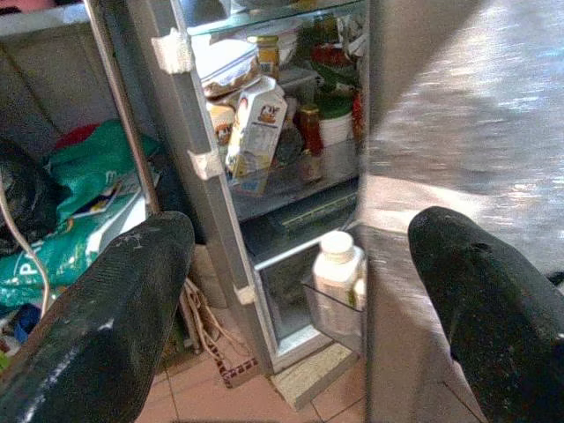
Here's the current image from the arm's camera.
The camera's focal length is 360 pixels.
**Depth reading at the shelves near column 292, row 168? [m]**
0.710

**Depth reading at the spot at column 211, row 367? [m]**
0.905

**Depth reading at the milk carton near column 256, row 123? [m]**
0.635

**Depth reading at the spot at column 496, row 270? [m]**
0.068

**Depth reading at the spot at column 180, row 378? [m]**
0.892

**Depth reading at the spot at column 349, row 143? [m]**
0.750

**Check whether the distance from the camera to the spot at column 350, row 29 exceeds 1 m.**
no

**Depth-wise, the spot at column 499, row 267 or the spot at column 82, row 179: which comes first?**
spot at column 499, row 267

